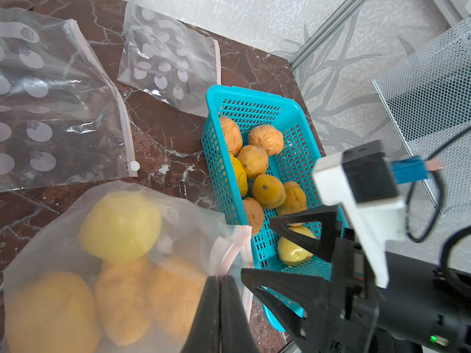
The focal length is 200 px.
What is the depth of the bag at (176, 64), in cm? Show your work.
Physical size: about 22.2 cm
Edges: (125, 43), (220, 82)
Size in pixels = sqrt((220 - 125)^2 + (82 - 43)^2) = 103 px
Distance from the camera = focal length * physical size / size in pixels = 200 * 22.2 / 103 = 43.1 cm
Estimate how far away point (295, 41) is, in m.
0.724
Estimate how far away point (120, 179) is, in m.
0.306
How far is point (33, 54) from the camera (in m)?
0.284
